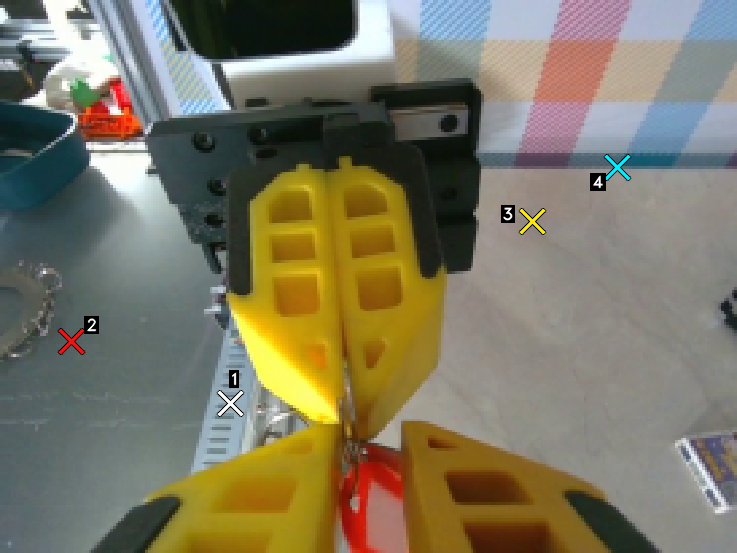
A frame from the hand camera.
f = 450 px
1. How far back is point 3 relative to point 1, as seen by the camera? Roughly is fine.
Approx. 164 millimeters.
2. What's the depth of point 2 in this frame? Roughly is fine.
Approx. 485 millimeters.
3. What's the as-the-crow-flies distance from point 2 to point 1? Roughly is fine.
Approx. 199 millimeters.
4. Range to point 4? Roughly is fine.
Approx. 751 millimeters.
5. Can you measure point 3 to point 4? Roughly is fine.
Approx. 271 millimeters.
